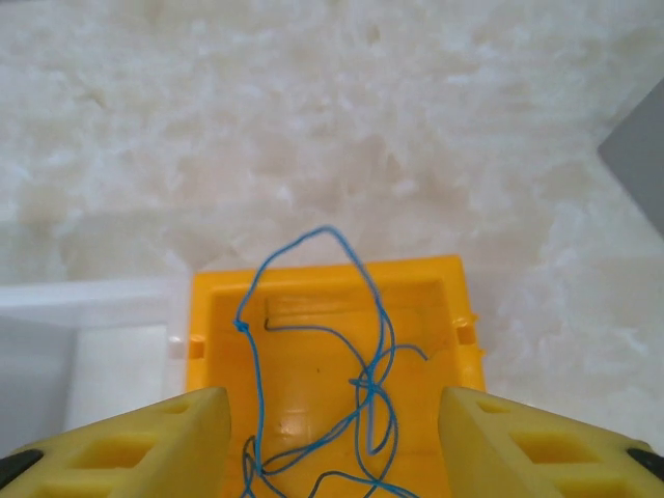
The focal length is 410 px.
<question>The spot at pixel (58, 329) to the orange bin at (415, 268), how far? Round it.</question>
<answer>The straight-line distance between the spot at pixel (58, 329) and the orange bin at (415, 268) is 23 cm.</answer>
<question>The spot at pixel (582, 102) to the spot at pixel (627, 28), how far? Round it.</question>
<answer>The straight-line distance between the spot at pixel (582, 102) and the spot at pixel (627, 28) is 7 cm.</answer>
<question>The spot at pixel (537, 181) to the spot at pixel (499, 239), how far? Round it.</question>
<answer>The straight-line distance between the spot at pixel (537, 181) and the spot at pixel (499, 239) is 5 cm.</answer>
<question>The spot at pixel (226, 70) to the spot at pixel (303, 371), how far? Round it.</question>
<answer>The straight-line distance between the spot at pixel (226, 70) and the spot at pixel (303, 371) is 23 cm.</answer>
